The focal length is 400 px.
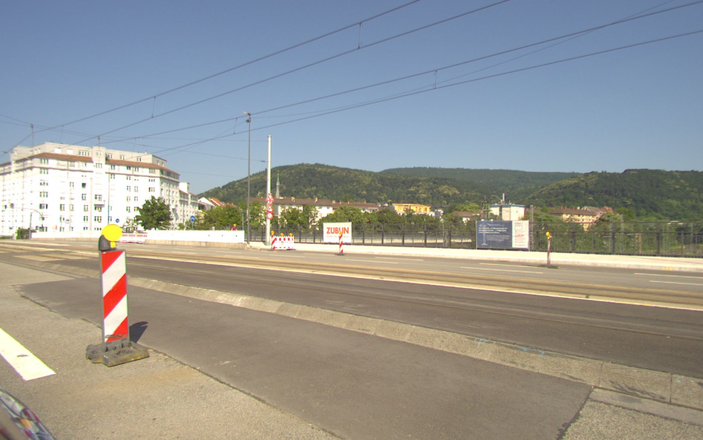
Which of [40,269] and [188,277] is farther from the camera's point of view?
[40,269]

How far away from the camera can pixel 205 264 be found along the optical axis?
14316mm

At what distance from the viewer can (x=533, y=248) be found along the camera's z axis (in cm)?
2575

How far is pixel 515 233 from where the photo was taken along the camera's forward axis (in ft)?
85.9

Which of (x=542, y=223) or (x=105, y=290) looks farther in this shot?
(x=542, y=223)

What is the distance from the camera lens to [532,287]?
347 inches

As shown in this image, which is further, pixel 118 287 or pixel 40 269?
pixel 40 269

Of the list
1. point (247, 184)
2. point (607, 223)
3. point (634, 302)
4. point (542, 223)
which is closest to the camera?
point (634, 302)

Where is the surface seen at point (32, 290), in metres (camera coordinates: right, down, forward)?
(-7.51, 1.62, 9.18)

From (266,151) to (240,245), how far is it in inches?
350

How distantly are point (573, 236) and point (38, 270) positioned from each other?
26.4 m

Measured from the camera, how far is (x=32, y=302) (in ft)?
25.6

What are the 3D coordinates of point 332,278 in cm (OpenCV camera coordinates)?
(-47, 140, 976)

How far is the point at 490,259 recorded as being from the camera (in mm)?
22052

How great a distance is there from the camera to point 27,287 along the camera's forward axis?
9.77 metres

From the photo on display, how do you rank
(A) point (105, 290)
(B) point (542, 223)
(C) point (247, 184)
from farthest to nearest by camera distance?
(C) point (247, 184) > (B) point (542, 223) > (A) point (105, 290)

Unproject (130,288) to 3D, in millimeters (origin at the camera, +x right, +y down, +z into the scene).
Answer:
(-5286, 1590, 9414)

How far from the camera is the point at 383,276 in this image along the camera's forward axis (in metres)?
10.6

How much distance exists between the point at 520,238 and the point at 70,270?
24.0 m

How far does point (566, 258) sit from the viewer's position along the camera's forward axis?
2128 cm

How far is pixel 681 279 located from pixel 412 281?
9.57 metres

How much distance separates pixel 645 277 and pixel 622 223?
10.6m

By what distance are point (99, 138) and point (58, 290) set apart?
63.2 feet
